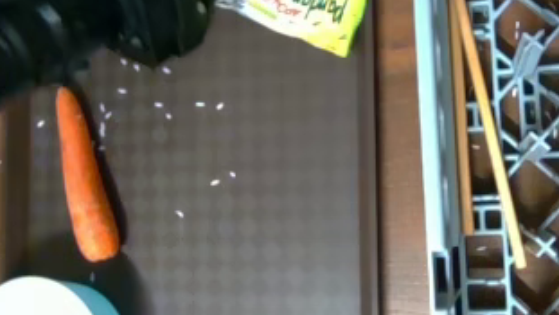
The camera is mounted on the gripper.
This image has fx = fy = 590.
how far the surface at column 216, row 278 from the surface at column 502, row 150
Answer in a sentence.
The vector from the surface at column 216, row 278 to the surface at column 502, row 150 has a length of 22.1 cm.
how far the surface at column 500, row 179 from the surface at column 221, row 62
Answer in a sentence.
The vector from the surface at column 500, row 179 to the surface at column 221, row 62 has a length of 21.9 cm.
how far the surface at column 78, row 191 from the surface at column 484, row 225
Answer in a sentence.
The vector from the surface at column 78, row 191 to the surface at column 484, row 225 has a length of 29.4 cm.
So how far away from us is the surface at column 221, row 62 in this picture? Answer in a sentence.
The estimated depth of the surface at column 221, row 62 from the camera is 44.4 cm.
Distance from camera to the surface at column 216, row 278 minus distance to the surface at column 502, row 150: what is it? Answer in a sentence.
The front-to-back separation from the surface at column 502, row 150 back to the surface at column 216, row 278 is 7.7 cm.
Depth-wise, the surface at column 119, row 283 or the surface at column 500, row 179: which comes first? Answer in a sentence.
Between the surface at column 119, row 283 and the surface at column 500, row 179, the one that comes first in depth is the surface at column 500, row 179.
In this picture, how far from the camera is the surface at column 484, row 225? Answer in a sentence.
In camera coordinates, the surface at column 484, row 225 has a depth of 35.9 cm.
